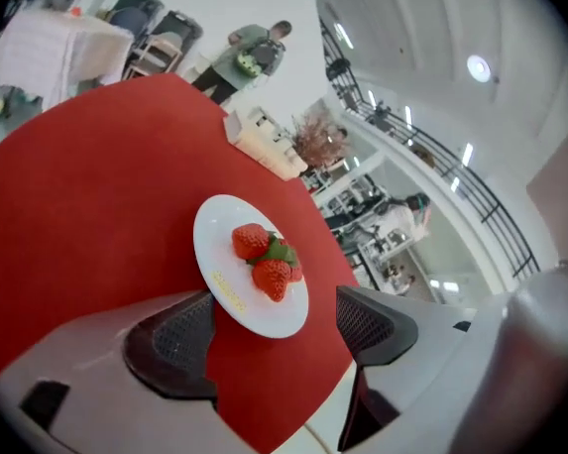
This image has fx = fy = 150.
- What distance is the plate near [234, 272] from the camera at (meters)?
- 0.123 meters
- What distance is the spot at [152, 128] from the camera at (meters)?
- 0.121 meters
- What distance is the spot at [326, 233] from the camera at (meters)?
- 0.484 meters
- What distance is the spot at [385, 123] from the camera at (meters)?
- 3.385 meters
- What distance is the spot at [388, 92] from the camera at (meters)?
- 3.198 meters
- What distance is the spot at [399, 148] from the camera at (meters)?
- 2.665 meters
